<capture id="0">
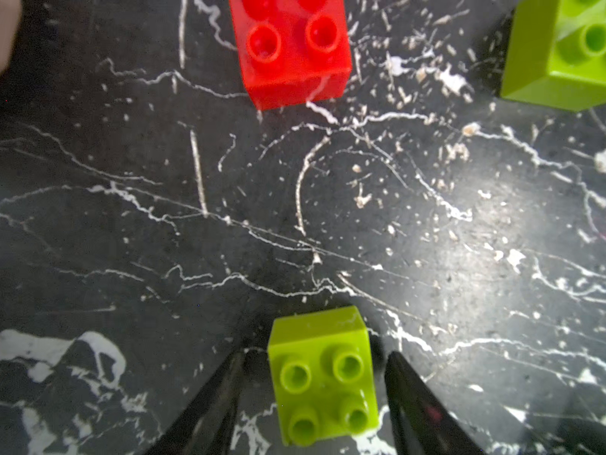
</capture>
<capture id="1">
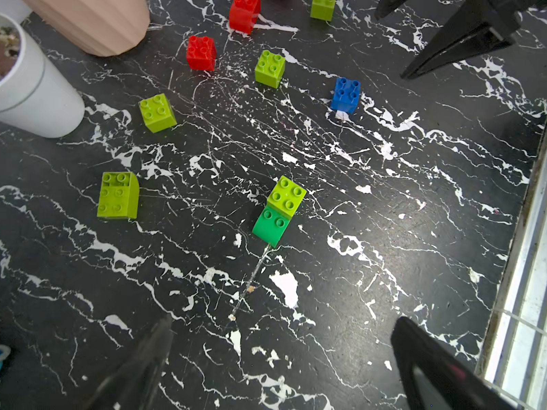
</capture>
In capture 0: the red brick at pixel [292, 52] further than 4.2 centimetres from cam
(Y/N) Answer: Y
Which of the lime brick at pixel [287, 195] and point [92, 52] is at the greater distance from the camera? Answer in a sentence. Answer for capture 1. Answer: Point [92, 52] is deeper.
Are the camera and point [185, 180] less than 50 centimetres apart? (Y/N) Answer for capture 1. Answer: Y
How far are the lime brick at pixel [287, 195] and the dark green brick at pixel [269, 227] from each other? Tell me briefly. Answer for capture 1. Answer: ~4.0 centimetres
